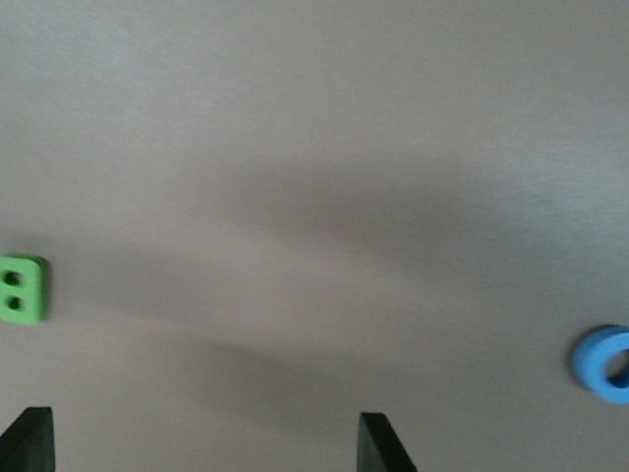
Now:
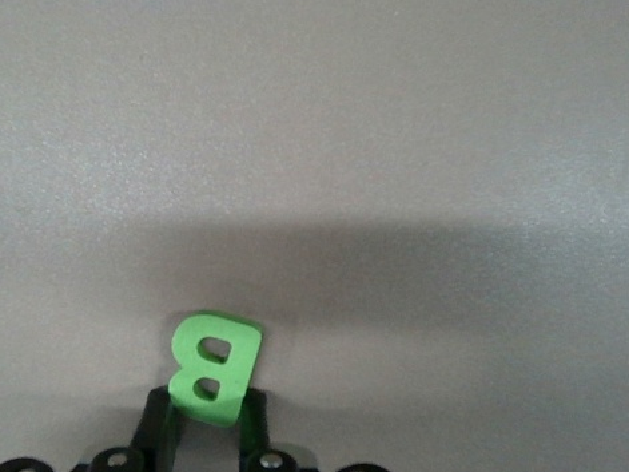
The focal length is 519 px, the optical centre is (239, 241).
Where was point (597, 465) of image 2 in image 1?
[214, 371]
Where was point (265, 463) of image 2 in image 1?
on the gripper
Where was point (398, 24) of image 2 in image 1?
[142, 52]
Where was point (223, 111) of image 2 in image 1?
[16, 85]
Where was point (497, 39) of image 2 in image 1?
[206, 78]
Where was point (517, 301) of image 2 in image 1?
[184, 257]
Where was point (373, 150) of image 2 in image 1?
[109, 135]
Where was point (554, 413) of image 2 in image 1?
[194, 333]
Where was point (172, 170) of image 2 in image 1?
out of view
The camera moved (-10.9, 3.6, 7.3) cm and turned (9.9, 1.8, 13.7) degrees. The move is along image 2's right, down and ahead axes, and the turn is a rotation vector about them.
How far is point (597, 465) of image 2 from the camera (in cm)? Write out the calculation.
In image 1: (214, 371)
Lens distortion: small
Without the rotation = (214, 371) rotated by (-9.9, -1.8, -13.7) degrees = (240, 475)
Disparity in x = 240 - 597 = -357 px
Pixels from centre = 240 - 239 = 1 px
Depth = (focal length * move right - pixels from centre * move ahead) / disparity = (519 * (-10.9) - 1 * 7.3) / (-357) = (-5657.1 - 7.3) / (-357) = -5664.4 / (-357) = 15.9 cm
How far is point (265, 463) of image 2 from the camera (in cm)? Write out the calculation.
In image 1: it moves with the camera, so can't triangulate
Depth by eye: about 11.8 cm
